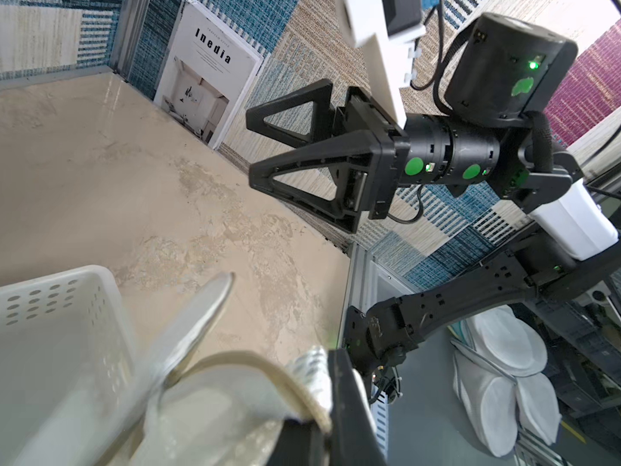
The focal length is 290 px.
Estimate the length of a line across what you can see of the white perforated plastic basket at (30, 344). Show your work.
True size ≈ 13.6 cm
Opposite edges: (3, 286), (39, 431)
Size in pixels = √((39 - 3)² + (431 - 286)²) = 149 px
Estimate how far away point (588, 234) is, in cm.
35.2
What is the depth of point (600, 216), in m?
0.344
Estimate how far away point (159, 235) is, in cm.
48.0
